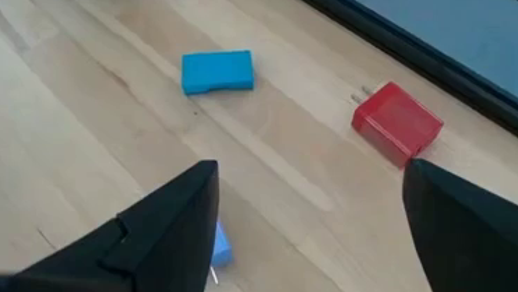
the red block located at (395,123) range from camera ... 355 millimetres.
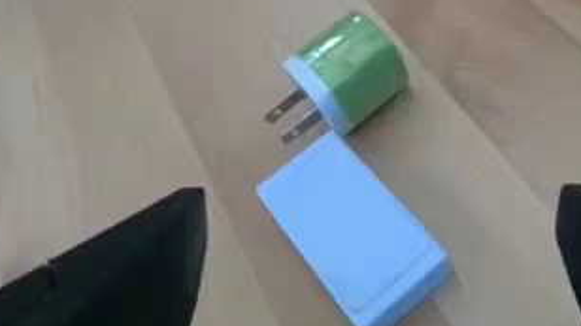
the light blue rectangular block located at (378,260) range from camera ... 186 millimetres.
